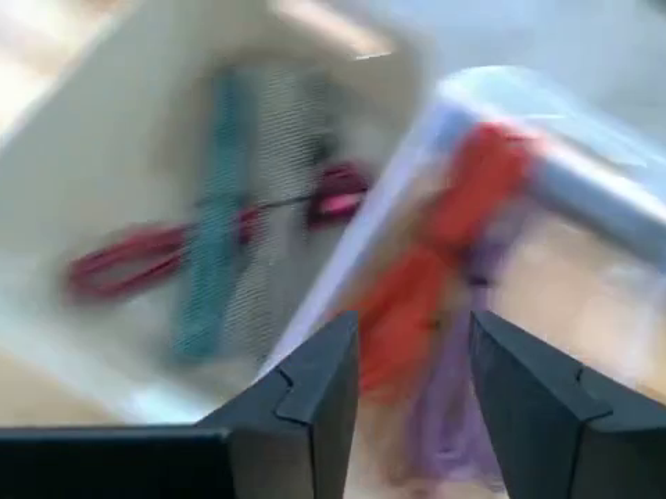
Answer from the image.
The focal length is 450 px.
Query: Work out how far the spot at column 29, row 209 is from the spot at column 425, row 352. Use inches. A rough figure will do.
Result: 8 in
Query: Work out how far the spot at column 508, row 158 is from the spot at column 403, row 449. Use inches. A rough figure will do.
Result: 6 in
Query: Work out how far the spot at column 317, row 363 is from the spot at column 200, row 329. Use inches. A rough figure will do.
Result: 6 in
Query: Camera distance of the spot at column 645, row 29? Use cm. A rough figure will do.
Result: 131 cm
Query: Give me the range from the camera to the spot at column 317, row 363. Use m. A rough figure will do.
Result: 0.08 m
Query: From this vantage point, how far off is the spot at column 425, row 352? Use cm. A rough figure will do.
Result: 23 cm
